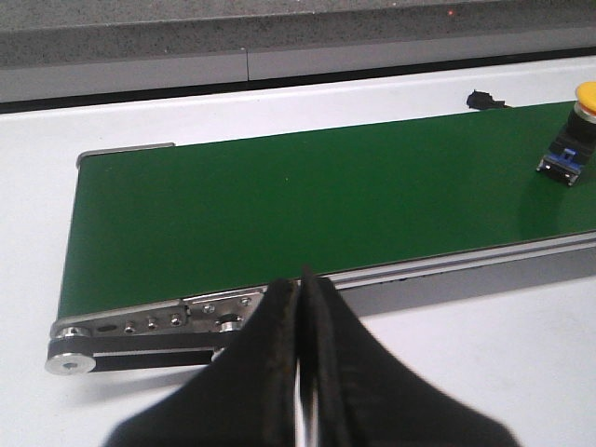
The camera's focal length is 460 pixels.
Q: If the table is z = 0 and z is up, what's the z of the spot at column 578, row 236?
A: 6.6 cm
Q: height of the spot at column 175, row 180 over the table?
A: 6.7 cm
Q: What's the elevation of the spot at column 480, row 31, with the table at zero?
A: 5.4 cm
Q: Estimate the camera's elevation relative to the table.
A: 33.0 cm
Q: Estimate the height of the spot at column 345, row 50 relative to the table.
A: 4.2 cm
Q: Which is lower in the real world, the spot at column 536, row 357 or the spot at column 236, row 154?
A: the spot at column 536, row 357
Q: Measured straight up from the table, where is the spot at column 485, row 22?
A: 6.7 cm
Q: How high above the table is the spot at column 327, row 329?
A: 24.7 cm
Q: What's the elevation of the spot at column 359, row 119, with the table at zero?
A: 0.0 cm
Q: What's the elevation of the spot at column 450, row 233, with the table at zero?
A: 6.9 cm
